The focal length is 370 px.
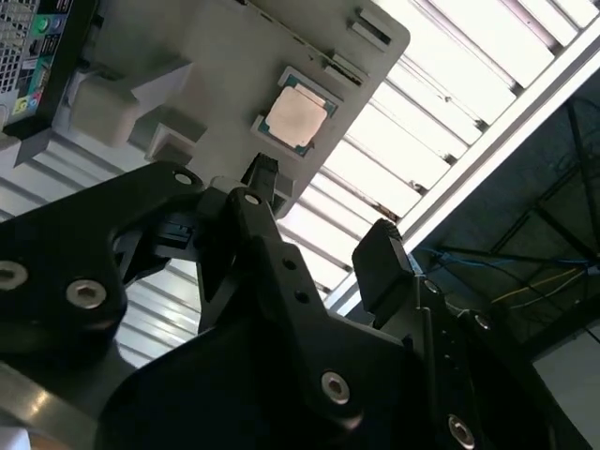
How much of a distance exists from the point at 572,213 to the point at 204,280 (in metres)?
1.48

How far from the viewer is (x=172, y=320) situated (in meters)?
0.46

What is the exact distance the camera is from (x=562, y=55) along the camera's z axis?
0.30 m

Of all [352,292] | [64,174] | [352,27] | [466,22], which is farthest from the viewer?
[352,292]

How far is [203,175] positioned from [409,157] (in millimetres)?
197

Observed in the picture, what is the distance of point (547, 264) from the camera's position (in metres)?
1.34

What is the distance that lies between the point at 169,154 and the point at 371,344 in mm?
290

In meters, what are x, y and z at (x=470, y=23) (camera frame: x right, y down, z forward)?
(0.138, -0.159, 0.295)

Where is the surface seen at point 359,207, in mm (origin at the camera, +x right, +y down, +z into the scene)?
(62, -15, 380)

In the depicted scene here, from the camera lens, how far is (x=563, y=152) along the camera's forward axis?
114.6 centimetres

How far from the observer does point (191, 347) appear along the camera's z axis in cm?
6.9

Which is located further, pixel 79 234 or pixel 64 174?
pixel 64 174

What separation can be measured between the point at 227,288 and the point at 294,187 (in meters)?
0.27

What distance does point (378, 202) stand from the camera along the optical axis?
37.6cm

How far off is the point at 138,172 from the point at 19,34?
23.4cm

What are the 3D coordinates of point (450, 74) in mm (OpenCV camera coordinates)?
(130, -126, 315)

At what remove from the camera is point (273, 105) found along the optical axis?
0.32 meters

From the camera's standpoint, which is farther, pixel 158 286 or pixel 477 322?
pixel 158 286

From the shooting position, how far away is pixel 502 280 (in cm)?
138.3

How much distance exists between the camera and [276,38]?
29.8 centimetres

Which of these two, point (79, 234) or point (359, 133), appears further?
point (359, 133)

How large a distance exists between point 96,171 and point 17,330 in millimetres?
356

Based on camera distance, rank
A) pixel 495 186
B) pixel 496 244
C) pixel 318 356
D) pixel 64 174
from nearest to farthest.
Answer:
pixel 318 356
pixel 64 174
pixel 495 186
pixel 496 244
